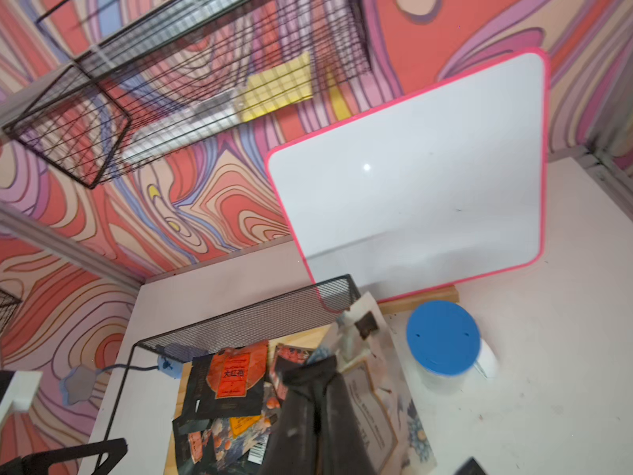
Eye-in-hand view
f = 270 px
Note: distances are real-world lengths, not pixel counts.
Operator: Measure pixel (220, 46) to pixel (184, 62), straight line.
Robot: About 59 mm
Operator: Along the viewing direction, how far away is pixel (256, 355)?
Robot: About 354 mm
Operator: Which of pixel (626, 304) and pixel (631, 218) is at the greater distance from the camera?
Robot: Pixel (631, 218)
